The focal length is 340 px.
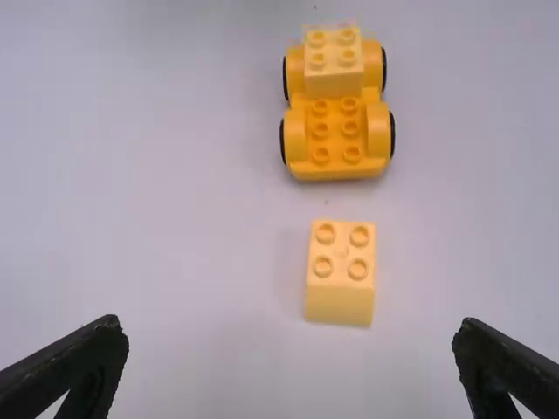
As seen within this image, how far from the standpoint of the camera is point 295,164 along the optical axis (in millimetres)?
185

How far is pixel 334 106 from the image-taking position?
7.67 inches

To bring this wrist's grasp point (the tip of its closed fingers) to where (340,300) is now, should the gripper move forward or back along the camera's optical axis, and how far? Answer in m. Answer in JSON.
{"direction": "forward", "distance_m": 0.063}

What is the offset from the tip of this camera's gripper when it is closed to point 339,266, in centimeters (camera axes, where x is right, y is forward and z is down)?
(2.4, 6.5, -0.9)

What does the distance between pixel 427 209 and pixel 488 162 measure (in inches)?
1.82

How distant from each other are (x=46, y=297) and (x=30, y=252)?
0.111 ft

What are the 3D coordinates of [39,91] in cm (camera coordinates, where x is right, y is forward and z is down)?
(-19.4, 26.5, -9.5)

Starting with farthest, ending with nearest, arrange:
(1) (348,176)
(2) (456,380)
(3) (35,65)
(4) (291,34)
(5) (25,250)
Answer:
(3) (35,65)
(4) (291,34)
(5) (25,250)
(1) (348,176)
(2) (456,380)

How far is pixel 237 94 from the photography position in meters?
0.23

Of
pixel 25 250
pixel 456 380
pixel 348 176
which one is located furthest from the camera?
pixel 25 250

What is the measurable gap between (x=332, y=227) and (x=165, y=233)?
0.10m

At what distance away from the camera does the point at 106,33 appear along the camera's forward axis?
0.921 ft

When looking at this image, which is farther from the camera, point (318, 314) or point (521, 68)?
point (521, 68)

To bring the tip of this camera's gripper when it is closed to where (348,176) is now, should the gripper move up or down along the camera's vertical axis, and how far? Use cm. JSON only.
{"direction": "up", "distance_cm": 5.4}

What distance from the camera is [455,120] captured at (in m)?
0.20

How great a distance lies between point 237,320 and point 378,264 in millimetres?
79

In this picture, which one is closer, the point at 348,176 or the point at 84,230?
the point at 348,176

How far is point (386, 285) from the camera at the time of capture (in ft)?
0.57

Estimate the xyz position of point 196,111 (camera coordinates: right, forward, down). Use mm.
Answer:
(-63, 235, -70)

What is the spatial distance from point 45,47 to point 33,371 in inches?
12.56

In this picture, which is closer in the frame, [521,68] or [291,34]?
[521,68]

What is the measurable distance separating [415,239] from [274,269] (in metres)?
0.08

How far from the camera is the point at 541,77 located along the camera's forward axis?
20.7cm

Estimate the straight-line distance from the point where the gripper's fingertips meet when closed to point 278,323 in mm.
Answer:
82

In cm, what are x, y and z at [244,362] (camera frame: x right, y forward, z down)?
(-2.1, 16.8, 7.4)

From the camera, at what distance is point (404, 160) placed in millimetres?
199

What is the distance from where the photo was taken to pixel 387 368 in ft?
0.52
